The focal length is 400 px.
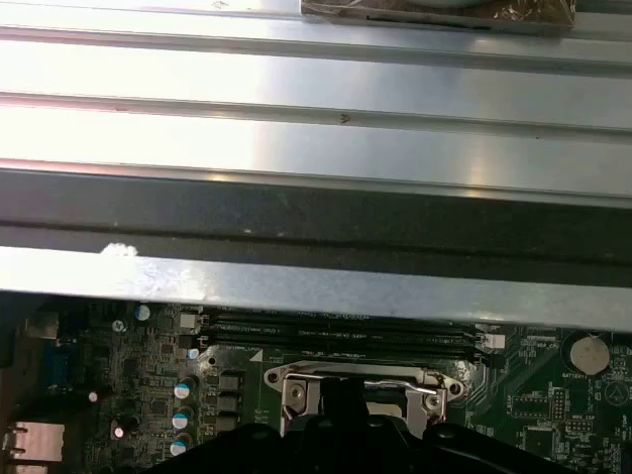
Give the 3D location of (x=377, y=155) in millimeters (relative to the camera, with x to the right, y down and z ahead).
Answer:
(36, -48, 237)

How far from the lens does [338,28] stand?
24.0cm

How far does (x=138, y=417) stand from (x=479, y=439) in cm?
17.2

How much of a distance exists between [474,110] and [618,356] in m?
0.155

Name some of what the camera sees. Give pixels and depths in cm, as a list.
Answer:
- case wall (318, 219): 5.9 cm
- covered socket (299, 383): 20.1 cm

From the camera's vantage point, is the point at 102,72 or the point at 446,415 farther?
the point at 102,72

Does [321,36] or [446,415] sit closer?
[446,415]

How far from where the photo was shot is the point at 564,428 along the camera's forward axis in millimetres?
204

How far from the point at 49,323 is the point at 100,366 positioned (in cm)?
3.8

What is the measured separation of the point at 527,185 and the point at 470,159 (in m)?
0.036

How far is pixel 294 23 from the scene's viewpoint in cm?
23.9

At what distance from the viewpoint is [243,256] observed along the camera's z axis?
0.197 ft

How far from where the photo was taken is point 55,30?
0.238m

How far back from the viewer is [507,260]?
6.0cm

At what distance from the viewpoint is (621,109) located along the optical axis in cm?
23.8

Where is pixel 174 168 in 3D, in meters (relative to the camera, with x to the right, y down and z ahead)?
(-0.083, -0.040, 0.235)

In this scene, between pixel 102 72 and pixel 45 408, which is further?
pixel 102 72

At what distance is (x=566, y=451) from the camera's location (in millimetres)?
203
